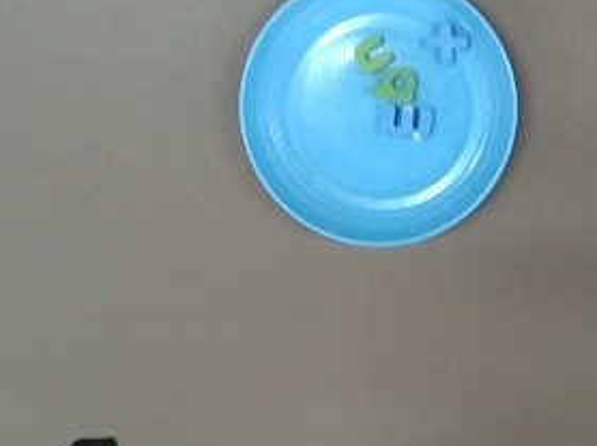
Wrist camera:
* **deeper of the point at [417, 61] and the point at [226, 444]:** The point at [226, 444].
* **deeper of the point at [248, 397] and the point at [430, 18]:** The point at [248, 397].
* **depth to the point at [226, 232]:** 26 in.
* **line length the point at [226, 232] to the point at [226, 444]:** 7 in.
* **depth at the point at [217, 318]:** 27 in.
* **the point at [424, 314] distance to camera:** 25 in.
